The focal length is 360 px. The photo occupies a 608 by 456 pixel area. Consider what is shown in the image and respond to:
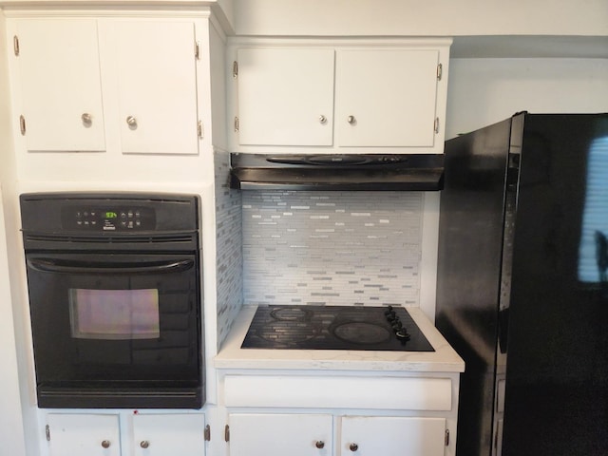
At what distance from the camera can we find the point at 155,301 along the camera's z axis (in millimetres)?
1335

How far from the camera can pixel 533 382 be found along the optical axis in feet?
3.65

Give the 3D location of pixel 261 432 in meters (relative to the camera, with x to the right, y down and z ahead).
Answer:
(-0.16, 0.79, 1.37)

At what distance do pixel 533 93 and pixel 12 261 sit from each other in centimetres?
238

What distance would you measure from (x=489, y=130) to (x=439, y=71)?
1.47 feet

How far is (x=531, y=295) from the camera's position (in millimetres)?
1084

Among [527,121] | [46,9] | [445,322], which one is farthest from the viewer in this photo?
[445,322]

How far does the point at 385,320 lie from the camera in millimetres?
1727

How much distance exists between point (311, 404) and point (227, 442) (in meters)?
0.36

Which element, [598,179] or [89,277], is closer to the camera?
[598,179]

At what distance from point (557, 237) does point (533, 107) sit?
1.04 meters

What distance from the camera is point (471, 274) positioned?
1.37 metres

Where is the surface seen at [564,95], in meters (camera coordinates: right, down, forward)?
(1.29, -0.66, 1.77)

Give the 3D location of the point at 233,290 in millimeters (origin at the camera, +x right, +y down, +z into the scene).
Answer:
(-335, 294, 1688)

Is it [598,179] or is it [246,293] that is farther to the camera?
[246,293]

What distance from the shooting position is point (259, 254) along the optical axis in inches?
74.5

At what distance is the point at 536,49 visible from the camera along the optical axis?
1642mm

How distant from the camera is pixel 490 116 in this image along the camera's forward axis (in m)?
1.79

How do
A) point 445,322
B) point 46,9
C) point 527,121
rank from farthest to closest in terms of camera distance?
point 445,322 > point 46,9 > point 527,121

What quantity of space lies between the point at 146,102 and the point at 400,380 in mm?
1393

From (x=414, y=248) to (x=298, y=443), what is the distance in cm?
106

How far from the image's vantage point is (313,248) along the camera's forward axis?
189 centimetres
